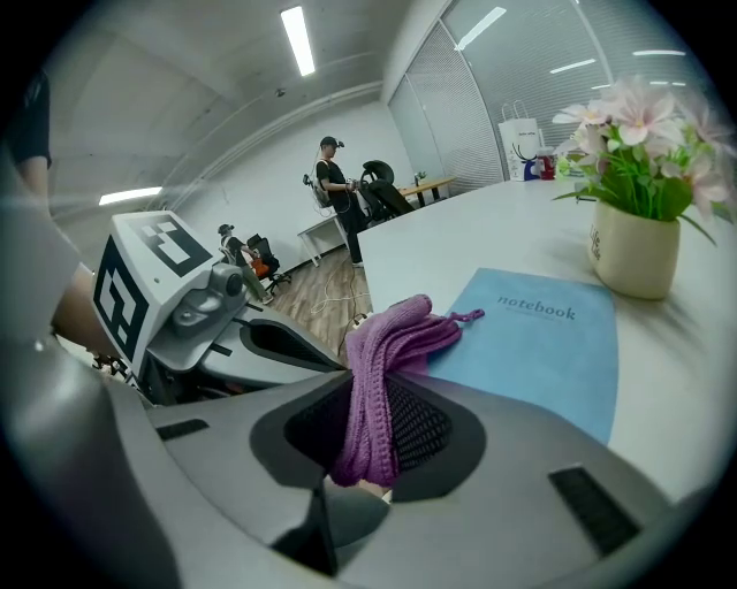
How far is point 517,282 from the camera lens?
15.3 cm

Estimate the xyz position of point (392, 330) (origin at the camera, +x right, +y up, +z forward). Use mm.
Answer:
(14, -28, 114)

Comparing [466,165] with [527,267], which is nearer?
[527,267]

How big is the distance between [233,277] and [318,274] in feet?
9.96

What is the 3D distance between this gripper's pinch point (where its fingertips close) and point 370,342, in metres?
0.02

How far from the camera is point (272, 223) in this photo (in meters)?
3.41

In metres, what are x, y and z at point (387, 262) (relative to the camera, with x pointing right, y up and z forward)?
(0.032, 0.053, 0.343)

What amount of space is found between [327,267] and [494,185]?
2.87 m

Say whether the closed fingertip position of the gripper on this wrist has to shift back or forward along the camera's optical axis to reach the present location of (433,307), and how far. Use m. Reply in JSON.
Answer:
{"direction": "forward", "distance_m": 0.084}

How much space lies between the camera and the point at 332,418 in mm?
74

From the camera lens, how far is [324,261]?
356.2cm

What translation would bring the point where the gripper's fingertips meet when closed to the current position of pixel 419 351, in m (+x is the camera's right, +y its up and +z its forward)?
(0.042, 0.008, 0.012)

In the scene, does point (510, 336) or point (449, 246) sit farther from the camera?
point (449, 246)

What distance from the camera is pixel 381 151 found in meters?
3.04

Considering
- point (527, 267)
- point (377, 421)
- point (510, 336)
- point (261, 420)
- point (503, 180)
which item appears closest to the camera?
point (261, 420)

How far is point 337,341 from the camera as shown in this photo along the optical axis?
140.3 cm

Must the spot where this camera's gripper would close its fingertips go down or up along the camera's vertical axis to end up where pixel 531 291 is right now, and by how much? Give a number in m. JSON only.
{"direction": "up", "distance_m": 0.051}

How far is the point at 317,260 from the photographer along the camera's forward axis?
3.84m

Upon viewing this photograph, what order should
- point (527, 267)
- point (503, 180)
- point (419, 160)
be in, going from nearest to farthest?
1. point (527, 267)
2. point (503, 180)
3. point (419, 160)

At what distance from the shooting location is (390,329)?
114 millimetres

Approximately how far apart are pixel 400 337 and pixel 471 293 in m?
0.11

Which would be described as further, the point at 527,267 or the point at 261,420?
the point at 527,267

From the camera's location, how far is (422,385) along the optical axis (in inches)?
3.17

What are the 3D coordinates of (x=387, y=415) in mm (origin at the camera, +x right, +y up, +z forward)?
(9, -72, 85)

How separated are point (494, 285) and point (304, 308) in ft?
7.28

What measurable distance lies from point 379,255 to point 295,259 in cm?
390.2

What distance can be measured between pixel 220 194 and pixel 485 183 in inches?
200.59
